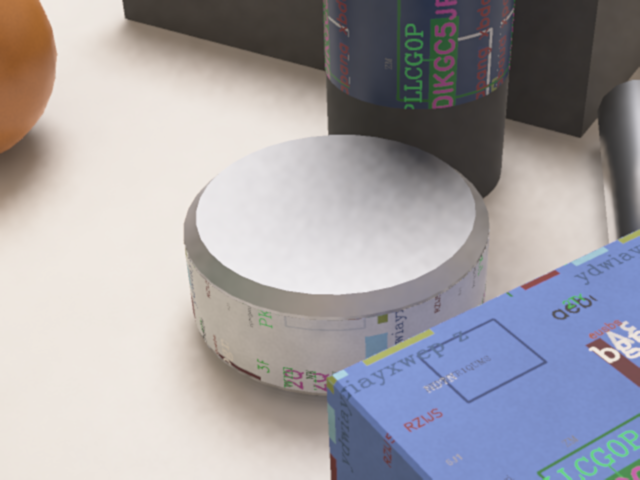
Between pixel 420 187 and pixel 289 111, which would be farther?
pixel 289 111

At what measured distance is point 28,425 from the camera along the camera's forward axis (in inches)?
11.21

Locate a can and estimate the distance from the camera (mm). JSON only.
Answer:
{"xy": [330, 255], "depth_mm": 282}

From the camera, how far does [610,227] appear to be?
0.320 meters

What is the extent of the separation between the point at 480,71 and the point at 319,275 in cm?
9.5

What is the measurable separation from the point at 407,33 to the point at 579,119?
0.098 m

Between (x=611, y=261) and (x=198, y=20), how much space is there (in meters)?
0.287

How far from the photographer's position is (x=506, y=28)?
1.089 feet

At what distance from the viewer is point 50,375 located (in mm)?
300

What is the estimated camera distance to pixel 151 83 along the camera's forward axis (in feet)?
1.431

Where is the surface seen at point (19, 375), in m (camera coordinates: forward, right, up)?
(0.300, -0.083, -0.038)

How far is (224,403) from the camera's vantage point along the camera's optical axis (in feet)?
0.947

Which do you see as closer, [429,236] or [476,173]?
[429,236]

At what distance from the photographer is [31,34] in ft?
1.192

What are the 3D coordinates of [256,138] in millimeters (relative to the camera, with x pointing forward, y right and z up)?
(399, -23, 37)

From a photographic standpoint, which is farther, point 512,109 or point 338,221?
point 512,109

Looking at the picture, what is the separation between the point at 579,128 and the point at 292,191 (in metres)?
0.132

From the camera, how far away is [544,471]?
172 mm
